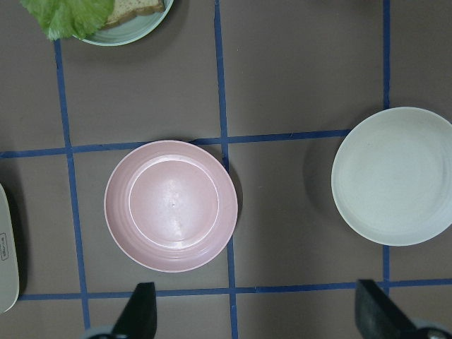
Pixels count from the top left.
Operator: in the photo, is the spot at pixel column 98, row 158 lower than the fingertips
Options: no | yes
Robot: no
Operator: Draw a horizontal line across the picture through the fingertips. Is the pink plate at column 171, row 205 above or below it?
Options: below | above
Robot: above
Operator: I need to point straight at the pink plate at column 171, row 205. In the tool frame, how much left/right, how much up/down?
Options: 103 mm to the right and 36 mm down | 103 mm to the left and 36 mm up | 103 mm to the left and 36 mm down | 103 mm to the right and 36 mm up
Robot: 103 mm to the left and 36 mm down
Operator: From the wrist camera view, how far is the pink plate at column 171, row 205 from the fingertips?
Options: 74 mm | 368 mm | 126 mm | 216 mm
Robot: 368 mm
